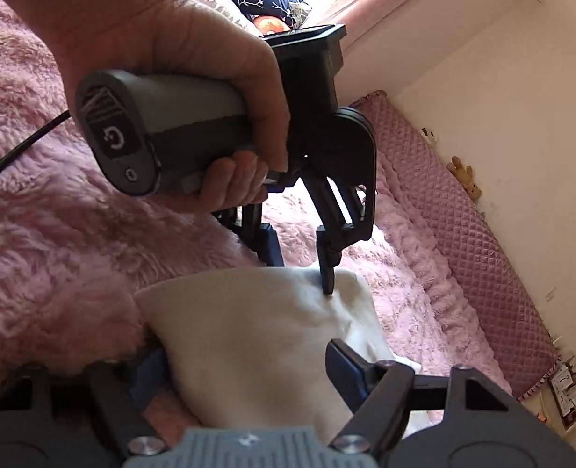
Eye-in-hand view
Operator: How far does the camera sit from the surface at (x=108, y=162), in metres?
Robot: 0.11 m or so.
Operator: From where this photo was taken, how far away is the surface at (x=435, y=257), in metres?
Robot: That's 1.69 m.
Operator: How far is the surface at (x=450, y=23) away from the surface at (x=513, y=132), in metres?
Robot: It's about 0.82 m.
